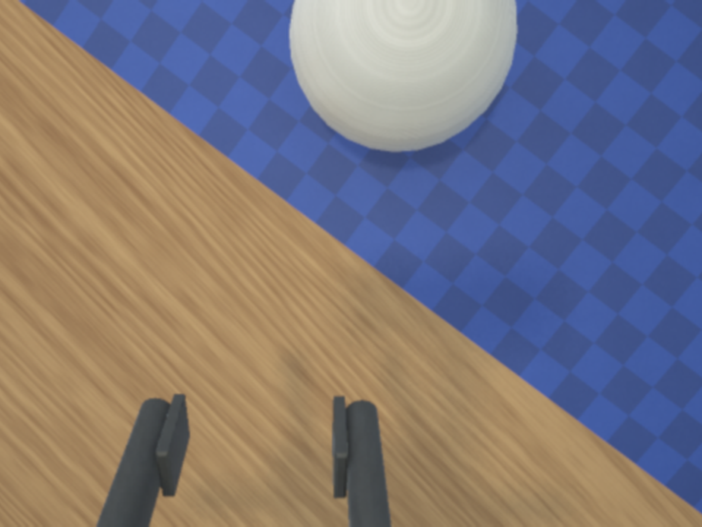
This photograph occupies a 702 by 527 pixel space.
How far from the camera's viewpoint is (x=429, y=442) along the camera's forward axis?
24.1 cm

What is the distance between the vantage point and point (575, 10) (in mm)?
225

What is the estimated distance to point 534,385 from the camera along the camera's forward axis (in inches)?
9.36

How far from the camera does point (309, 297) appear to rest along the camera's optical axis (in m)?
0.237

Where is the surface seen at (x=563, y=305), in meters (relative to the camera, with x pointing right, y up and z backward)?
(0.081, -0.016, -0.235)

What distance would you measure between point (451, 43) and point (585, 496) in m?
0.183

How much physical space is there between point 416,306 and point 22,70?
0.180 meters

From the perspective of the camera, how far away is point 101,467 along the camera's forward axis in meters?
0.244

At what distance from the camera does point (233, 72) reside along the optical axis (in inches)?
9.00

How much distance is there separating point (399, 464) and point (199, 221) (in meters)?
0.126

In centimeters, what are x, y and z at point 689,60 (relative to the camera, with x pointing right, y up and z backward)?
(12.3, 7.4, -22.6)

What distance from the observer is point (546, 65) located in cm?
22.7

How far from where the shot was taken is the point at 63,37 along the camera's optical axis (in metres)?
0.229

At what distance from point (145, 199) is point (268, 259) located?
0.054 metres
